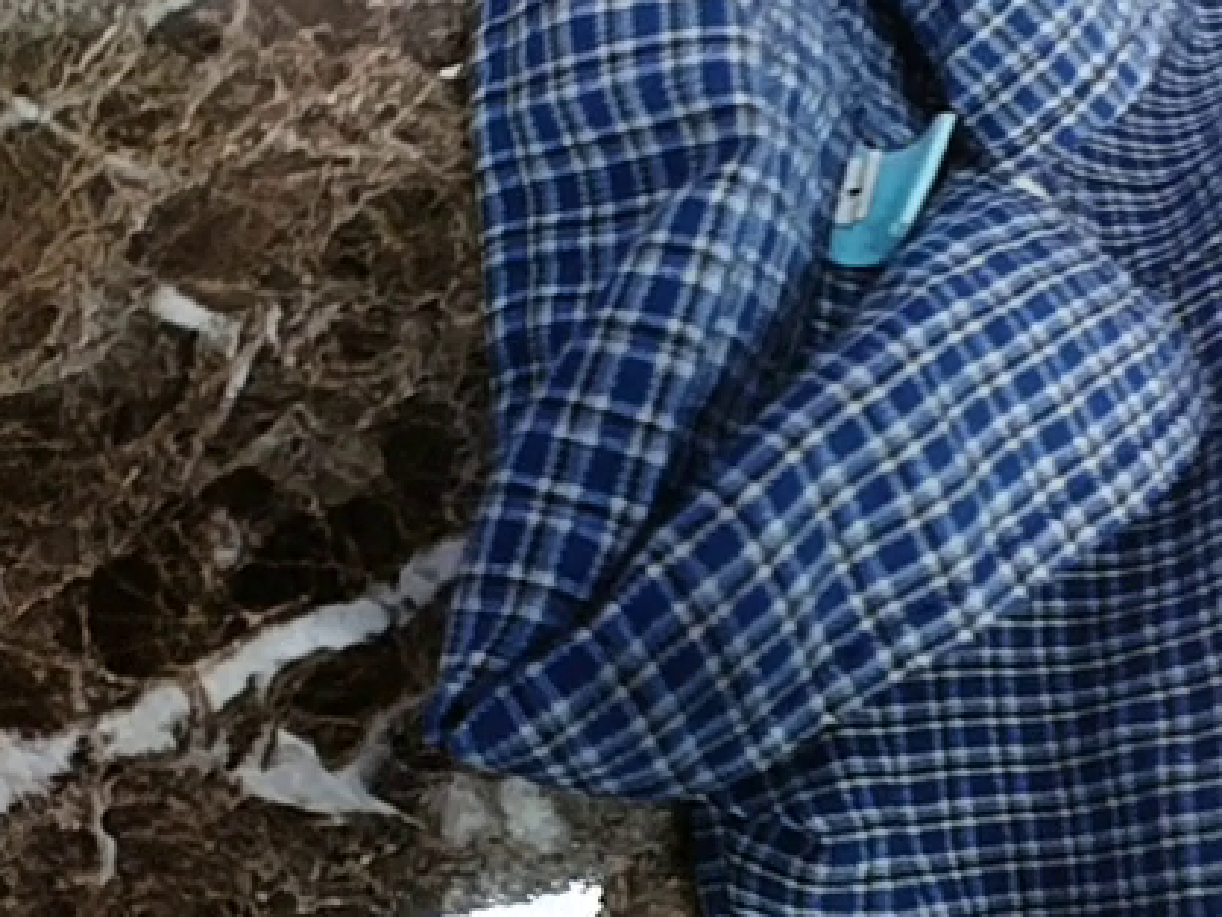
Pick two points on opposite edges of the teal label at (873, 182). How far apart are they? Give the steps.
Physical span ≈ 1.2 cm
Edge pixels: (844, 172), (927, 200)
Span in the image = √((927 - 844)² + (200 - 172)²) = 88 px
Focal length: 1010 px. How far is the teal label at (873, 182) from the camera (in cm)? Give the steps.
Depth = focal length · physical span / span in the image = 1010 · 1.2 / 88 = 13.8 cm
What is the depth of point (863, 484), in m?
0.108
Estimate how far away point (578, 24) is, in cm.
10.7
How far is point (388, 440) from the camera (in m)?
0.114
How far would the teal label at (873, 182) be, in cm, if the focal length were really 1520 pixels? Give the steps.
Depth = focal length · physical span / span in the image = 1520 · 1.2 / 88 = 20.7 cm
